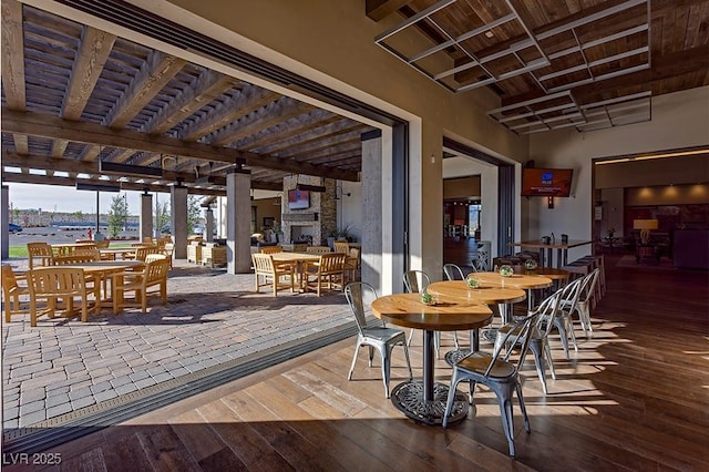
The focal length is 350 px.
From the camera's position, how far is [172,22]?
2.49 meters

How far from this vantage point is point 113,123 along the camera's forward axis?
5.84 metres

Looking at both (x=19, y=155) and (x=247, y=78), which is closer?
(x=247, y=78)

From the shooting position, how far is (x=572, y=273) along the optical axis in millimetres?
4977

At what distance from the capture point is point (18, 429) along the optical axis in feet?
7.18

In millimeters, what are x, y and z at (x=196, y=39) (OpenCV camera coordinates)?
(-1209, -1506, 2652)

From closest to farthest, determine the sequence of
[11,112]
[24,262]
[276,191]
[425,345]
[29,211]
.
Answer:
[425,345]
[11,112]
[24,262]
[276,191]
[29,211]

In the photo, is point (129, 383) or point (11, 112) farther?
point (11, 112)

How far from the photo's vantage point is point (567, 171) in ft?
24.8

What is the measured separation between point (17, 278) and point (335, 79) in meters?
4.81

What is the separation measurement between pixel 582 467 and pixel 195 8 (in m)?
3.77

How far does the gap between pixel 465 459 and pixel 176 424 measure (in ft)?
6.00

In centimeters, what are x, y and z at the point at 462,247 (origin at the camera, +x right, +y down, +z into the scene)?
(457, 49, 1465)

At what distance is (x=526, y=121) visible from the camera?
23.8 feet

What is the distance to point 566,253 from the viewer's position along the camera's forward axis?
7.81 meters

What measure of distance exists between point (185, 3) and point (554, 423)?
3.80m

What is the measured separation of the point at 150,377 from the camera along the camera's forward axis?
9.59 feet

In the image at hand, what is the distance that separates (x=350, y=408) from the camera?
2496 mm

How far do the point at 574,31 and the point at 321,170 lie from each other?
7386 millimetres

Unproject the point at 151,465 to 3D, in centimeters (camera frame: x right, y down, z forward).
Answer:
(-113, 127, 192)

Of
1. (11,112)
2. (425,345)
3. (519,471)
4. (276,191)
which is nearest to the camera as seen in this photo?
(519,471)

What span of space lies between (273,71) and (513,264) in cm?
480

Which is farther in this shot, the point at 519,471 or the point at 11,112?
the point at 11,112
